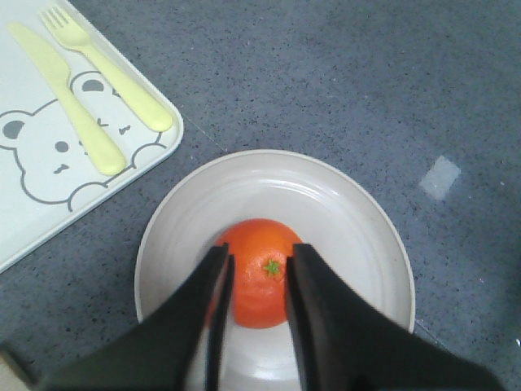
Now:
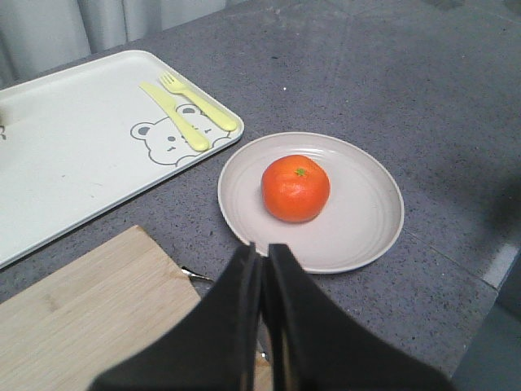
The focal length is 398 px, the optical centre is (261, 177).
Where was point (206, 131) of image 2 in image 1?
[121, 131]
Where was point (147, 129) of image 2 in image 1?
[20, 125]
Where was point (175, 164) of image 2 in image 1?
[68, 203]
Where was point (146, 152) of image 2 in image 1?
[16, 177]
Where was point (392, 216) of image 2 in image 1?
[395, 302]
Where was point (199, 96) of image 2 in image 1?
[110, 59]
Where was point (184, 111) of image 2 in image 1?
[85, 86]
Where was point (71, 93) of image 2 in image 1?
out of view
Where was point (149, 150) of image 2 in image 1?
[22, 172]
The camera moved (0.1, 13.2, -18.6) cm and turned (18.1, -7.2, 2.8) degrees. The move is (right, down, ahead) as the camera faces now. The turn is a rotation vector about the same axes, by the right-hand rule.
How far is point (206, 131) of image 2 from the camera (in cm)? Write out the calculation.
In image 1: (121, 131)
Lens distortion: small
Without the rotation = (121, 131) rotated by (-18.1, 7.2, -2.8) degrees = (175, 263)
Disparity in y = 263 - 131 = 132 px
Pixels from centre = 263 - 177 = 86 px
Depth = (focal length · move down - pixels from centre · move ahead) / disparity = (398 · 13.2 - 86 · (-18.6)) / 132 = (5253.6 - (-1599.6)) / 132 = 6853.2 / 132 = 51.9 cm
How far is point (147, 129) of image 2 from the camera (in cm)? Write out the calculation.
In image 1: (20, 125)
Lens distortion: small
Without the rotation = (20, 125) rotated by (-18.1, 7.2, -2.8) degrees = (82, 261)
Disparity in y = 261 - 129 = 132 px
Pixels from centre = 261 - 177 = 84 px
Depth = (focal length · move down - pixels from centre · move ahead) / disparity = (398 · 13.2 - 84 · (-18.6)) / 132 = (5253.6 - (-1562.4)) / 132 = 6816 / 132 = 51.6 cm
